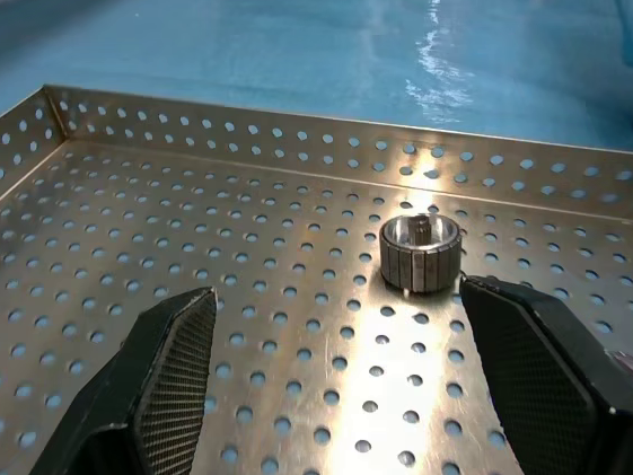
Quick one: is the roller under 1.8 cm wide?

No.

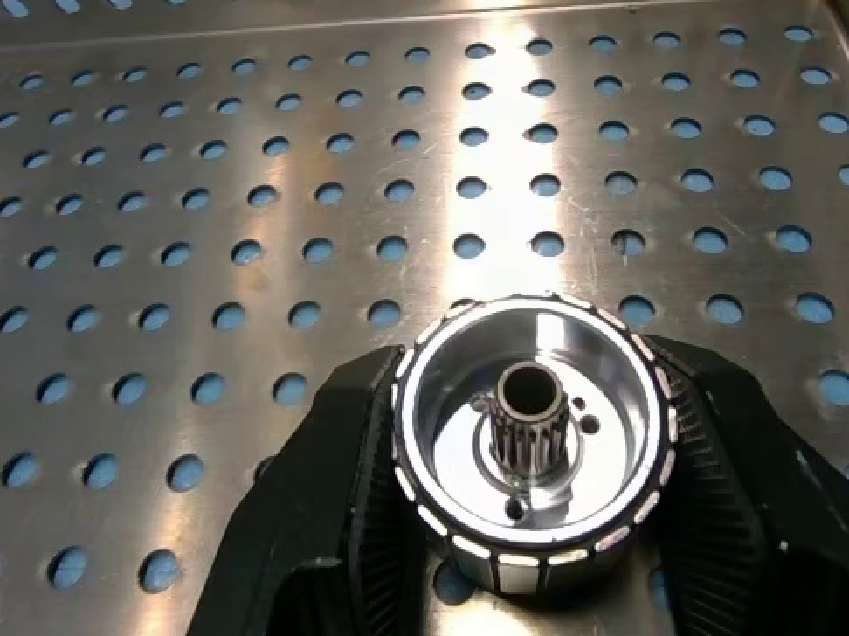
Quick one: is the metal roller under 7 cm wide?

Yes.

